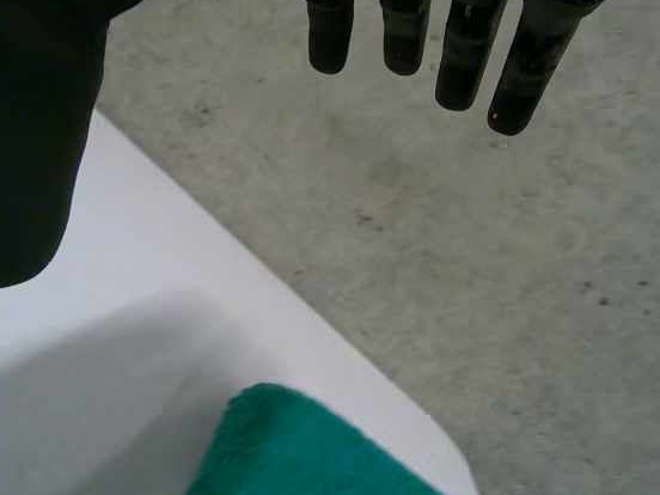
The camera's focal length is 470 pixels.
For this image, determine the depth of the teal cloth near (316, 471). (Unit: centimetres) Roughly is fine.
About 18 cm
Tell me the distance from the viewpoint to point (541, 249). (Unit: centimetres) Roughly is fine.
About 48 cm
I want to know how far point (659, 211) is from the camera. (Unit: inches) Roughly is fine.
About 18 in
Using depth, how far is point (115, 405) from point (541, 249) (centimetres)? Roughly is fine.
About 42 cm
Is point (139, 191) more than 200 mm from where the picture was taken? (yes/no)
Yes
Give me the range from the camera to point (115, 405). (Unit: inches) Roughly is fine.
About 7 in
